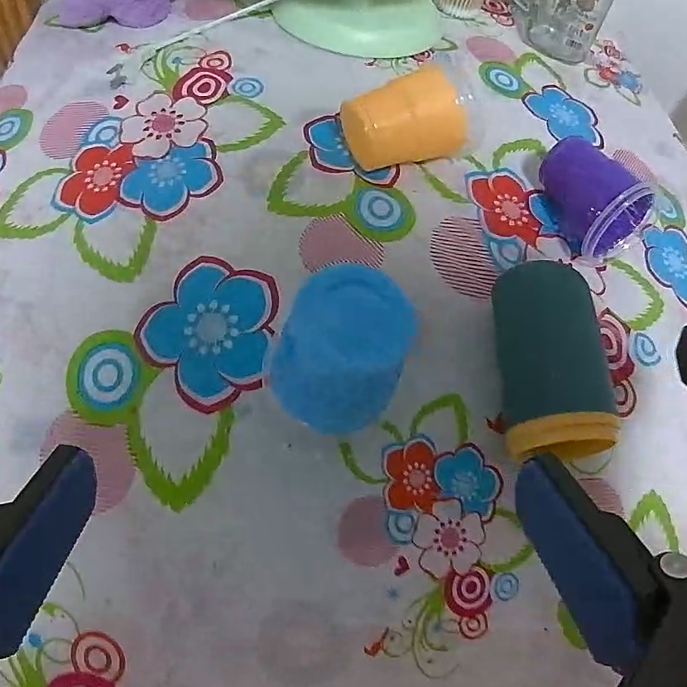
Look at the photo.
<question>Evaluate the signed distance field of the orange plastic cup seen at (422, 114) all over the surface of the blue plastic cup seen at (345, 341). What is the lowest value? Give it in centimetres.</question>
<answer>13</answer>
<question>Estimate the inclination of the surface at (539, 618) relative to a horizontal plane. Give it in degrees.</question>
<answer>0</answer>
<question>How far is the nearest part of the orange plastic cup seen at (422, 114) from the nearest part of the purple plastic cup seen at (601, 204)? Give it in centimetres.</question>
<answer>7</answer>
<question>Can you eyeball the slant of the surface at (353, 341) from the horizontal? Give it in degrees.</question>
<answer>3</answer>
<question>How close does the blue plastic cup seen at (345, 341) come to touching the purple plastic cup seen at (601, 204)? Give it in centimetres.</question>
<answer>17</answer>
